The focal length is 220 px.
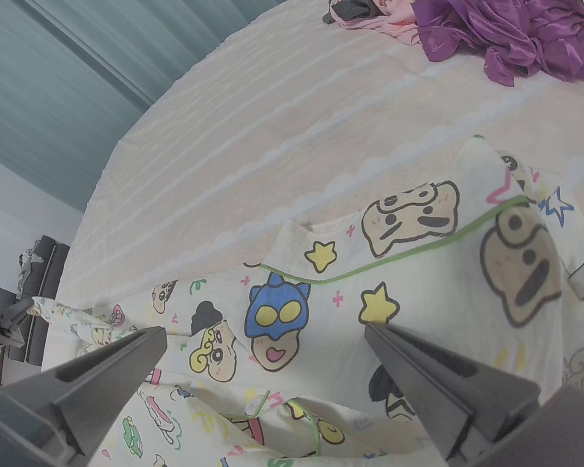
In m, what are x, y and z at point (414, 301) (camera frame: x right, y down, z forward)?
(0.056, 0.030, 0.092)

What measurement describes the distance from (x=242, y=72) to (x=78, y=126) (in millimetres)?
1618

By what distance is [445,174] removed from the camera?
0.436 ft

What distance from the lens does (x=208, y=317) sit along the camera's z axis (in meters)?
0.163

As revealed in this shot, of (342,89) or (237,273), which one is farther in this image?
(342,89)

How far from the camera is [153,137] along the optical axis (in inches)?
21.14

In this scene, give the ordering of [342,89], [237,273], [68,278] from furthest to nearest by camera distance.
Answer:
[68,278]
[342,89]
[237,273]

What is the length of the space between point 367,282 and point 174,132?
53.5 cm

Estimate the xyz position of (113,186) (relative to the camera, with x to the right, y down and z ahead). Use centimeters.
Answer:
(-58.5, -15.1, 56.8)

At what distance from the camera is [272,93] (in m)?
0.286

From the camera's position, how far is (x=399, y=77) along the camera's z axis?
7.22 inches

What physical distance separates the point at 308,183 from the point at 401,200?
8.8cm

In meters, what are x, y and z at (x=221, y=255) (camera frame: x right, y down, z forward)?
(-0.065, 0.021, 0.198)

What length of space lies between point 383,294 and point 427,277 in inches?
0.86

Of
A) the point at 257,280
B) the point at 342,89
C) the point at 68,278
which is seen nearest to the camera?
the point at 257,280

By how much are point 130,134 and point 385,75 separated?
1208 millimetres

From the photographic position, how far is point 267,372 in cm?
11.2

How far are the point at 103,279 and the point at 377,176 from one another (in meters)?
0.467

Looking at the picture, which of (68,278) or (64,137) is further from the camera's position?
(64,137)

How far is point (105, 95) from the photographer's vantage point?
0.949 meters

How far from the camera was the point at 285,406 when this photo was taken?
115 millimetres

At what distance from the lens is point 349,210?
0.158 metres
